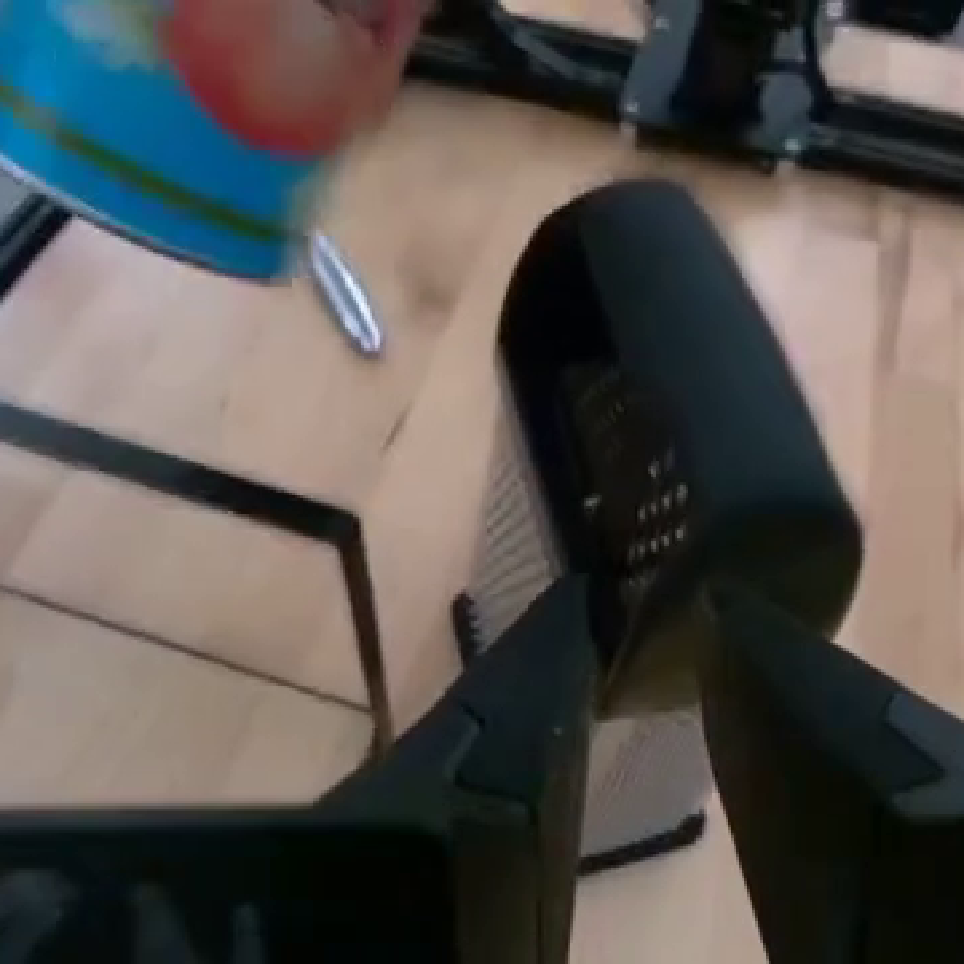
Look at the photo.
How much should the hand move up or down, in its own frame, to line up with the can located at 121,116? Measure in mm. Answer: The gripper should go 62 millimetres up.
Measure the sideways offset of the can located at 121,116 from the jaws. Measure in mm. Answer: Maybe 92 millimetres left.
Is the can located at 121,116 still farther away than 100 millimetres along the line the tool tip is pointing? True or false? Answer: false
